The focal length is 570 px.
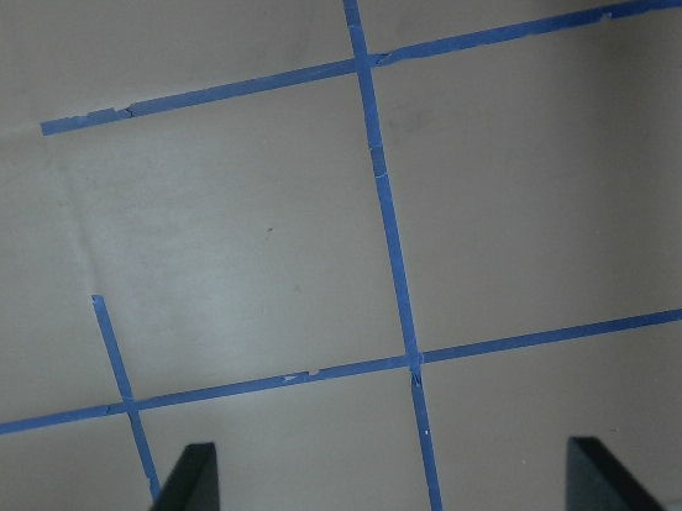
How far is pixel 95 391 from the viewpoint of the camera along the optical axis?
0.495m

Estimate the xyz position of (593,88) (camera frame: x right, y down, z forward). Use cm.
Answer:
(18.5, -12.3, 41.7)

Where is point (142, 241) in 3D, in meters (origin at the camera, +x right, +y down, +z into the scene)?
(-0.158, -0.011, 0.459)

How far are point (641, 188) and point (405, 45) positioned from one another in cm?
21.0

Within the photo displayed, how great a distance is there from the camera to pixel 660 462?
49.5 centimetres

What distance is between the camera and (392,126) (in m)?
0.429

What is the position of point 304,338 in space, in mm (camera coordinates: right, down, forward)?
(-30, 69, 476)

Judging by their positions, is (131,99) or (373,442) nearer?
(131,99)

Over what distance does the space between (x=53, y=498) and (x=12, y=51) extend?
386mm

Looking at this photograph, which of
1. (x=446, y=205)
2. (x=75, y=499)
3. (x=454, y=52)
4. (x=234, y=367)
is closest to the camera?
(x=454, y=52)

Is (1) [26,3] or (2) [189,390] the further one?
(2) [189,390]

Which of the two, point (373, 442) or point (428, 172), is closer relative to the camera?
point (428, 172)

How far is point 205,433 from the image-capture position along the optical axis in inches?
19.78

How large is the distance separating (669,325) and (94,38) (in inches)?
19.58

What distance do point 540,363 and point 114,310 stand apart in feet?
1.161

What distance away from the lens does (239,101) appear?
1.405 feet

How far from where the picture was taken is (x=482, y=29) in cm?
40.9

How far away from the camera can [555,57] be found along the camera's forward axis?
0.412 meters

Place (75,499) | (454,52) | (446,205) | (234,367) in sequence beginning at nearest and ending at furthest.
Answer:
1. (454,52)
2. (446,205)
3. (234,367)
4. (75,499)

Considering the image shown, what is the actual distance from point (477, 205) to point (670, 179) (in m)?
0.146

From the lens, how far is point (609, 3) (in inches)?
15.82

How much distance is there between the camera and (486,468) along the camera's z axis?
0.502m

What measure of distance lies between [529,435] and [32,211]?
1.471ft
